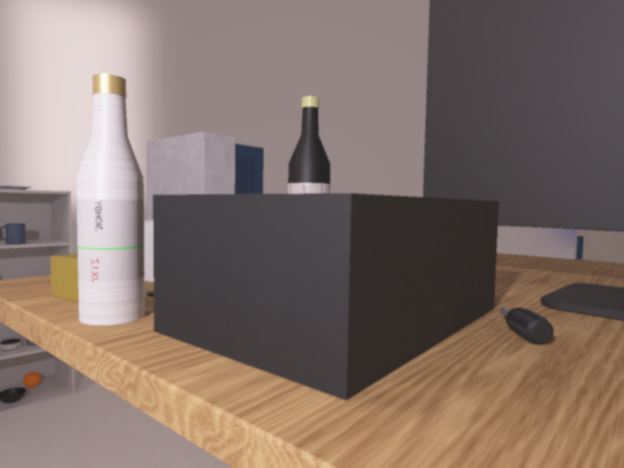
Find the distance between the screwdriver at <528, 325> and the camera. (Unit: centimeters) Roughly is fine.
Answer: Depth: 36 cm.
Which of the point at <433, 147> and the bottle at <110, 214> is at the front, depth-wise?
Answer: The bottle at <110, 214> is the nearer one.
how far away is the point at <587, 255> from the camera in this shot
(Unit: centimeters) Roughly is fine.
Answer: 224 cm, roughly.
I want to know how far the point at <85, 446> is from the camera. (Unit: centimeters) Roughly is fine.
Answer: Approximately 165 cm.
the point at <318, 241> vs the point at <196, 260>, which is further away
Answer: Probably the point at <196, 260>.
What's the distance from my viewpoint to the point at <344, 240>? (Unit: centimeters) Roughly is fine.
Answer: Depth: 25 cm.
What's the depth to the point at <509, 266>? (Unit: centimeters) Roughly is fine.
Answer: Its depth is about 84 cm.
